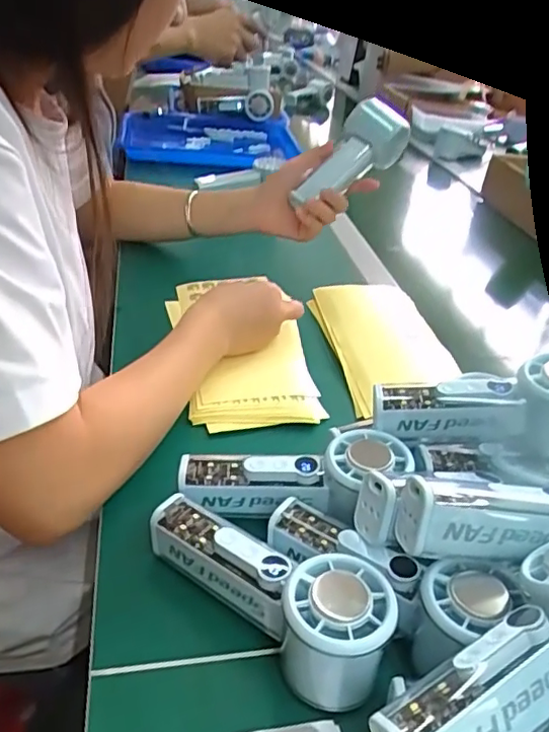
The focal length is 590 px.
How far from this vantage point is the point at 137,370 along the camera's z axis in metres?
0.44

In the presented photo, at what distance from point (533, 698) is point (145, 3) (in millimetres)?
454

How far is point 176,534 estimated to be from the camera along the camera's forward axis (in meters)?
0.35

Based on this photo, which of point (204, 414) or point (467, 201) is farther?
point (467, 201)

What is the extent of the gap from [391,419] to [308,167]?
361 millimetres

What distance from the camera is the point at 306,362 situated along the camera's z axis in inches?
22.85

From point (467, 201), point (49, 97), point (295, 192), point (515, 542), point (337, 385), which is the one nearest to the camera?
point (515, 542)

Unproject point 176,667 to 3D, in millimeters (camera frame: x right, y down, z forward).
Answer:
(-54, 166, 324)

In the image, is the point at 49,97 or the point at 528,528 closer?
the point at 528,528

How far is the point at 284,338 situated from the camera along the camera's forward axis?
566 millimetres

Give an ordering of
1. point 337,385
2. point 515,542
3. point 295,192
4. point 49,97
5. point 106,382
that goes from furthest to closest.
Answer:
point 295,192 → point 337,385 → point 49,97 → point 106,382 → point 515,542

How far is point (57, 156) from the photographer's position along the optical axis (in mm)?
430

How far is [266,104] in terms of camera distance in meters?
1.23

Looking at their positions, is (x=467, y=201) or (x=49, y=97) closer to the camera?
(x=49, y=97)

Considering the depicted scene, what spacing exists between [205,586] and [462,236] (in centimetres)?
133.7

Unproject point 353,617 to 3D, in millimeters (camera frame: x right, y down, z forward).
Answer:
(38, 123, 288)

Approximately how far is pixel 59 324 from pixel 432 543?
254mm

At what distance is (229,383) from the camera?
1.791ft

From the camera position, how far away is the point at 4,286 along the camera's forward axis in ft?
1.08

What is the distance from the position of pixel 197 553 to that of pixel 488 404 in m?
0.21

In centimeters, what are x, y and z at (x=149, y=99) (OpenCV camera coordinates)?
(-30.5, -64.7, 143.1)

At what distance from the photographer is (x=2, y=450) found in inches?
12.42

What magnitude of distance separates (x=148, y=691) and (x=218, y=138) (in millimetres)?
1006
